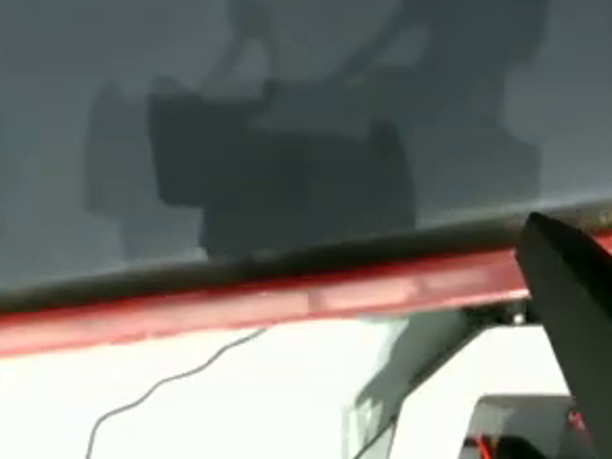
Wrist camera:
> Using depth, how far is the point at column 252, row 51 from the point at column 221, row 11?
around 1.5 cm
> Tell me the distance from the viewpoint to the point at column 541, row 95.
around 20.8 cm
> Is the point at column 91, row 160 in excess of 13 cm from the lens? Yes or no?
yes
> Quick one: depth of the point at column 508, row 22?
around 20.8 cm
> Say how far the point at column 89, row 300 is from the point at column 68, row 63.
around 7.5 cm
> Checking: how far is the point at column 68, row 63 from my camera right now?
around 21.1 cm
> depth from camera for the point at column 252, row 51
around 20.9 cm
